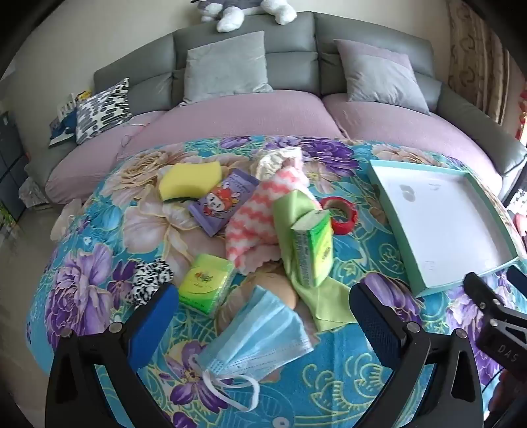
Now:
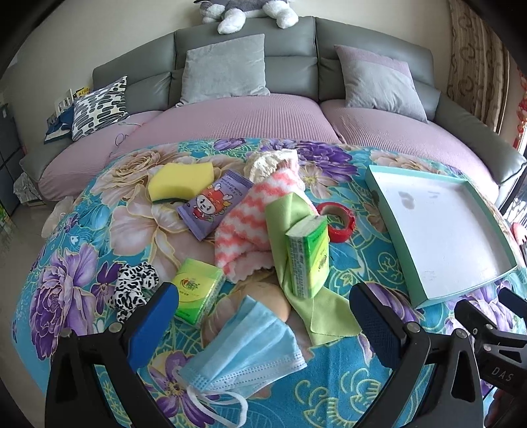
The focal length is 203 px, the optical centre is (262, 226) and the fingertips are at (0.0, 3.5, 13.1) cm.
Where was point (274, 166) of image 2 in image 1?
[279, 164]
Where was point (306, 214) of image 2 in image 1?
[310, 209]
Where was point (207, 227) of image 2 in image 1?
[217, 224]
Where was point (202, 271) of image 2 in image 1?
[214, 264]
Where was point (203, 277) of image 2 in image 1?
[215, 270]
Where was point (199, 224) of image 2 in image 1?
[209, 221]
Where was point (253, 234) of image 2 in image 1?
[261, 229]
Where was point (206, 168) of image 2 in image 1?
[213, 167]
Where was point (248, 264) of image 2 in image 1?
[257, 257]
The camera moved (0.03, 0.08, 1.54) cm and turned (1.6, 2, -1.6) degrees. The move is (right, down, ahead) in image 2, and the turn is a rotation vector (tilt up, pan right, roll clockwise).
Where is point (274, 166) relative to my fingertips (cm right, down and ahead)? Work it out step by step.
Match in image 1: (279, 164)
Lens distortion: small
Without the rotation = (279, 164) rotated by (-1.6, -2, 1.6) degrees = (273, 171)
Parallax in y = 171 − 166 = 5 px, too small to triangulate
Estimated depth ≈ 28.5 cm
Right of the camera ≈ 1.7 cm
Down from the camera ≈ -8.7 cm
From the fingertips = (right, down, depth) − fingertips = (1.7, -8.7, 28.5) − (0.0, 3.5, 13.1) = (1.7, -12.2, 15.4) cm
Would closing now pinch that exact spot? no
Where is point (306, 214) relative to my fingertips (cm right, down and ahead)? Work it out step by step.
Match in image 1: (310, 209)
Lens distortion: small
Without the rotation = (310, 209) rotated by (-1.6, -2, 1.6) degrees = (303, 216)
Parallax in x = 303 − 306 = -3 px, too small to triangulate
Estimated depth ≈ 18.9 cm
Right of the camera = (x − centre x) × depth / focal length = (306 − 262) × 18.9 / 203 = 4.1 cm
Down from the camera = (y − centre y) × depth / focal length = (214 − 226) × 18.9 / 203 = -1.1 cm
From the fingertips = (right, down, depth) − fingertips = (4.1, -1.1, 18.9) − (0.0, 3.5, 13.1) = (4.1, -4.6, 5.8) cm
Would closing now pinch that exact spot? no
